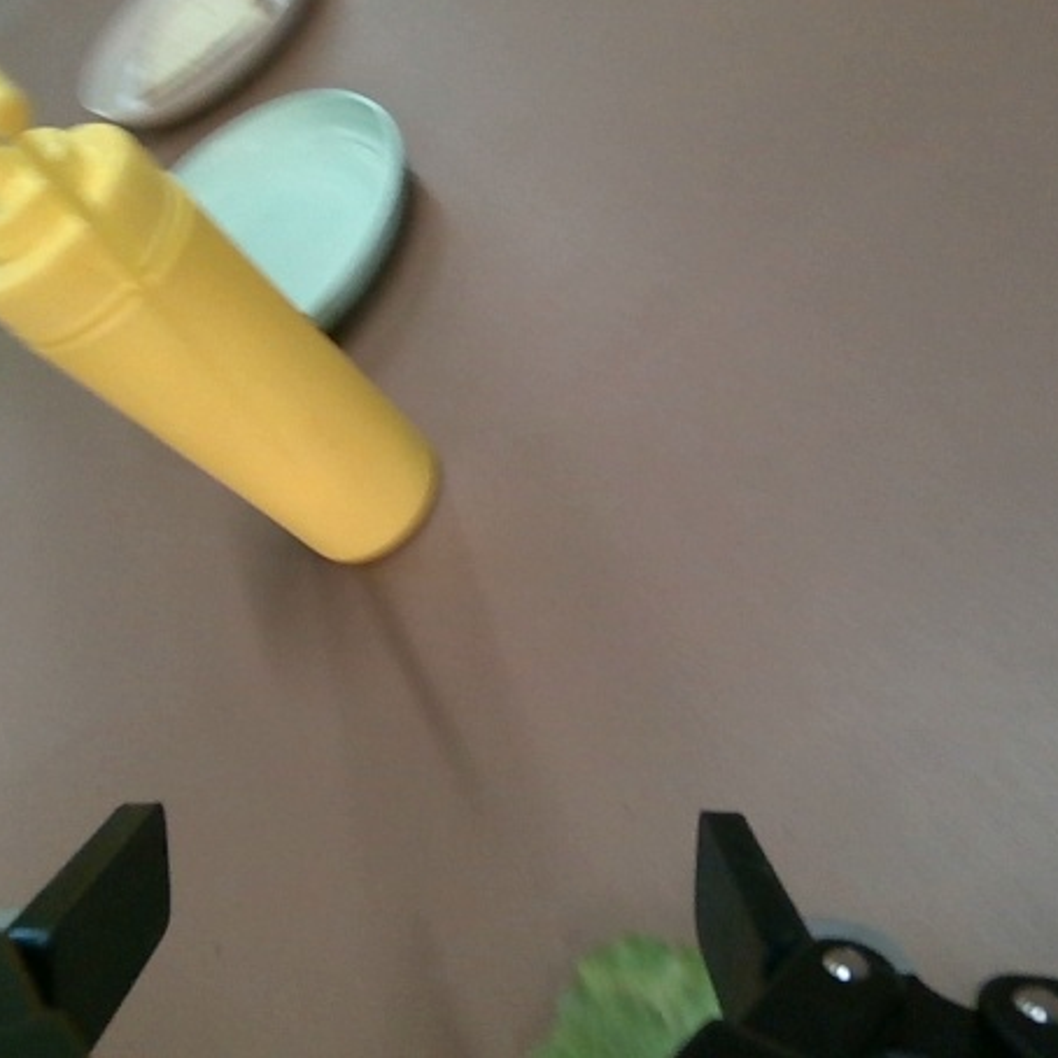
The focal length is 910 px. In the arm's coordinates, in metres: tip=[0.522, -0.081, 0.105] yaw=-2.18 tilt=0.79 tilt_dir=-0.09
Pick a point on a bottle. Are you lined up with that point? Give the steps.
Bottle: pixel (87, 252)
Where the gripper would land if lowered vertically: (633, 901)
Offset right in the picture: about -0.075 m
Offset up in the picture: about 0.137 m
Picture right, in the arm's axes = (cos(yaw), sin(yaw)) = (cos(-2.18), sin(-2.18)) = (-0.572, -0.820)
Picture up, in the arm's axes = (-sin(yaw), cos(yaw)) = (0.820, -0.572)
Move = offset right * picture right + offset up * picture up = -0.075 * (-0.572, -0.820) + 0.137 * (0.820, -0.572) = (0.155, -0.017) m
Target = tip + move = (0.522, -0.081) + (0.155, -0.017) = (0.677, -0.098) m
Length of the move = sqrt(0.155^2 + (-0.017)^2) = 0.156 m
Lined up (within 0.02 m)? 0.156 >= 0.02, so no
